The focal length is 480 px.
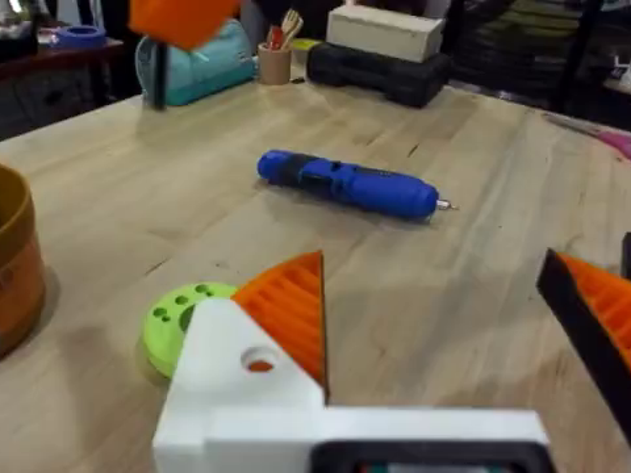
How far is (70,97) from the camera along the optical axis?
2.57 meters

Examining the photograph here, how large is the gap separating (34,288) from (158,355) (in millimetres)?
104

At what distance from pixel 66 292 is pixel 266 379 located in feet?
1.06

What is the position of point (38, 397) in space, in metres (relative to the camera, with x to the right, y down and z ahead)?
(-0.183, 0.106, 0.316)

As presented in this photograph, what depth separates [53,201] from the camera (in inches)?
19.61

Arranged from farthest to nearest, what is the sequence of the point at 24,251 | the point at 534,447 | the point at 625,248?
the point at 625,248, the point at 24,251, the point at 534,447

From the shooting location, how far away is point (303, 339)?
0.15m

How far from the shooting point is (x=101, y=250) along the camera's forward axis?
0.44m

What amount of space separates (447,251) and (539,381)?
163 mm

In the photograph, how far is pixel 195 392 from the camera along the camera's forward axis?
0.13 metres

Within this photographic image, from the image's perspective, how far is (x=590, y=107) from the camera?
2.33m

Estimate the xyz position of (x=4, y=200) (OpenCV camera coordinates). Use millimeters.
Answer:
(-233, -27, 361)

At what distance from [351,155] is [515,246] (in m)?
0.25

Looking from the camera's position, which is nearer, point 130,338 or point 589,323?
point 589,323

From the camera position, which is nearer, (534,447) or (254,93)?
(534,447)

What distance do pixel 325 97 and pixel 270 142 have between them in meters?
0.21

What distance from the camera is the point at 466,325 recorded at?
1.333ft

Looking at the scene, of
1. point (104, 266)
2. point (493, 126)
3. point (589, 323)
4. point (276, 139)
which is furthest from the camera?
point (493, 126)

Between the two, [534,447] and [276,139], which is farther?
[276,139]

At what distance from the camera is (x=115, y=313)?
15.06 inches

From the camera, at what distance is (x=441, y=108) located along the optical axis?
83.2 centimetres

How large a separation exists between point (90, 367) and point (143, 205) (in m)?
0.21

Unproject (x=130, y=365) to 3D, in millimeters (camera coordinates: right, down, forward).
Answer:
(-132, 93, 343)
